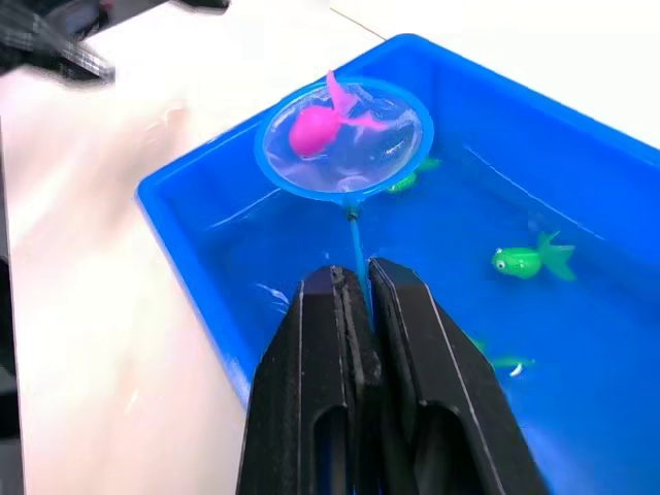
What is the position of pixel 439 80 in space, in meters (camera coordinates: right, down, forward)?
(0.067, -0.100, 0.247)

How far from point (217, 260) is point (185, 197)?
4.4 centimetres

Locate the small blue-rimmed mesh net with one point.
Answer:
(343,139)

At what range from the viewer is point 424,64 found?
0.25m

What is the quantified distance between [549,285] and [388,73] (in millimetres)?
153

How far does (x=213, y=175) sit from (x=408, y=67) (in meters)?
0.14

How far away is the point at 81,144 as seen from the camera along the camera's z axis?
15.90 inches

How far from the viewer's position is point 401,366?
0.202 feet

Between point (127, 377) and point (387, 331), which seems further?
point (127, 377)

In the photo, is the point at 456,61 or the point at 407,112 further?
the point at 456,61

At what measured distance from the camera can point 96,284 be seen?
29.3 centimetres

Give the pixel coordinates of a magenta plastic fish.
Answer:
(314, 129)

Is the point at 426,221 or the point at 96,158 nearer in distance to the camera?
the point at 426,221

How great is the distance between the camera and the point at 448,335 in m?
0.07

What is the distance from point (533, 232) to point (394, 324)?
18.4 cm

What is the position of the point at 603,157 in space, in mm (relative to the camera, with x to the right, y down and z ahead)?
(126, -40, 184)

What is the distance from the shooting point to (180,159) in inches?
9.10

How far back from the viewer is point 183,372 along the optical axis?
0.775ft

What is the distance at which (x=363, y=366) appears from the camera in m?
0.06
